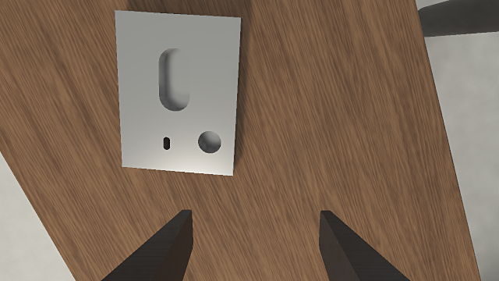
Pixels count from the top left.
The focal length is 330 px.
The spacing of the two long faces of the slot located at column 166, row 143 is 0.8 centimetres.
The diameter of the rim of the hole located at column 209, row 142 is 2.6 centimetres.
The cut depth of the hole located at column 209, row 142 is 2.3 centimetres.
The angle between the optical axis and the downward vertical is 16 deg.
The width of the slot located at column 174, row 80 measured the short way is 3.4 centimetres.
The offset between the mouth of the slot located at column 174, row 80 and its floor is 2.1 centimetres.
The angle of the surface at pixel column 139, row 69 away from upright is 90 deg.
